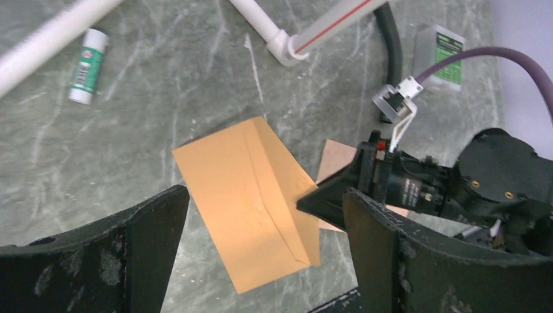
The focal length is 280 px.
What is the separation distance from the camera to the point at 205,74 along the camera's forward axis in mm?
375

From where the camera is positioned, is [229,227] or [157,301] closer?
[157,301]

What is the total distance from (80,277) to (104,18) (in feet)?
1.170

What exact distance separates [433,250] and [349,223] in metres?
0.067

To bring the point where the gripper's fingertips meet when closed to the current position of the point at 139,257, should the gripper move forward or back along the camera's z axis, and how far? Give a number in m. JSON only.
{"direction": "back", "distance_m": 0.052}

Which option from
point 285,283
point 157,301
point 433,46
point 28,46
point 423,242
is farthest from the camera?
point 433,46

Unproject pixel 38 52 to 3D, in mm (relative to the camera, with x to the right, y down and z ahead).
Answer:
(-243, -108, 285)

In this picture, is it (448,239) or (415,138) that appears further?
(415,138)

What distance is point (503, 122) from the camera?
0.657 meters

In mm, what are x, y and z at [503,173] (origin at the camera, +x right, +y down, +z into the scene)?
(177, 12, 217)

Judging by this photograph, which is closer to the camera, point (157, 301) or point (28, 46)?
point (157, 301)

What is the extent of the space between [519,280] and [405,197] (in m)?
0.275

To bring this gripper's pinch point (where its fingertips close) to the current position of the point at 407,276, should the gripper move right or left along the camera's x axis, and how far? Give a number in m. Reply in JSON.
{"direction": "right", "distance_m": 0.042}

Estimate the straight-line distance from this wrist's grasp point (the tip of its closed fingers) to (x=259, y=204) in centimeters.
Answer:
22.0

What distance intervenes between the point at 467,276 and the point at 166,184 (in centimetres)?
35.1

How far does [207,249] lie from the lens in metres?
0.378

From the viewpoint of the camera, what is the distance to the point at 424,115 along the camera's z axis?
0.545 metres

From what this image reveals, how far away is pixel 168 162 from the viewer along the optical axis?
1.171ft

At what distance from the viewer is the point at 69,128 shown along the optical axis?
12.36 inches

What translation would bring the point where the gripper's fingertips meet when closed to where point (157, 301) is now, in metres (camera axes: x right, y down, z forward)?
(-0.042, 0.041, -0.036)

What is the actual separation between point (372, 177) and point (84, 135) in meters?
0.325

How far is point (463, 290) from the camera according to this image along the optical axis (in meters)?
0.055

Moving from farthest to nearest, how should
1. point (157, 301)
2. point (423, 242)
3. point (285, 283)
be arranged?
point (285, 283) > point (157, 301) > point (423, 242)

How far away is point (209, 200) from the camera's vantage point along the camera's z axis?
1.195 feet

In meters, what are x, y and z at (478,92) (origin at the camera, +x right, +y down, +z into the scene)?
(0.447, -0.144, 0.615)

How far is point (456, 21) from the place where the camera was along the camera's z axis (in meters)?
0.585

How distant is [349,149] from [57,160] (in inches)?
15.68
